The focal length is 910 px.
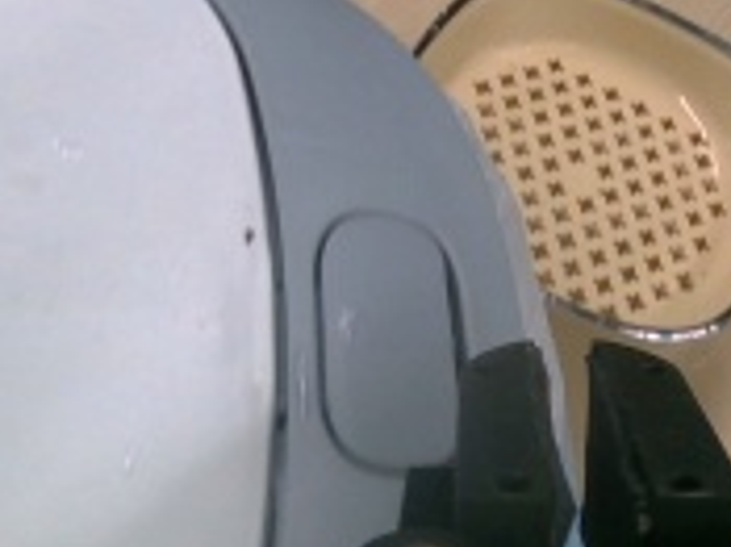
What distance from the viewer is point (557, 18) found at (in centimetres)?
35.8

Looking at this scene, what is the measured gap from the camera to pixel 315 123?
14.5 cm

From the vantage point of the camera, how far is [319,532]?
0.367 feet

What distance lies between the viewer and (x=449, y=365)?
0.128m

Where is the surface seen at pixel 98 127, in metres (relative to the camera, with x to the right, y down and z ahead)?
(-0.037, -0.020, 0.137)

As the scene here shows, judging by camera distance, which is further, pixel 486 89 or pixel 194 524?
pixel 486 89

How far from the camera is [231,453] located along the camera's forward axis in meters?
0.115

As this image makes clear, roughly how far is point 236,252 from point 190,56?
35 mm

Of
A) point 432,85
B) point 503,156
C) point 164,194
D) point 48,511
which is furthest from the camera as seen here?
point 503,156

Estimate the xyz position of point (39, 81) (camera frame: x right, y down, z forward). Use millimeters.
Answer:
(-46, -27, 140)

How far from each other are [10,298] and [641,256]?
242 millimetres

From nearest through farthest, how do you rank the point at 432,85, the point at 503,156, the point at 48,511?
1. the point at 48,511
2. the point at 432,85
3. the point at 503,156

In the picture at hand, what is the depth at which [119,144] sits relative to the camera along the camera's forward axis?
0.445 ft

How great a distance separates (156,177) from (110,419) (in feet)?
0.119

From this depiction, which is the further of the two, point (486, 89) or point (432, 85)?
point (486, 89)

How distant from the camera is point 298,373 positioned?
0.122 metres

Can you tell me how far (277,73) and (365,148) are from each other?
18 millimetres

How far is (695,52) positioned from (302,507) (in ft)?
0.948

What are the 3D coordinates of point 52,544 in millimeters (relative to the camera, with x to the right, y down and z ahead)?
(-36, 32, 107)

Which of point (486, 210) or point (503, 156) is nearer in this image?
point (486, 210)

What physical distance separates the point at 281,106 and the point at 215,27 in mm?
17

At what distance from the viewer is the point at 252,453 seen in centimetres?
11.6

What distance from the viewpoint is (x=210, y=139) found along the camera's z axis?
0.138m
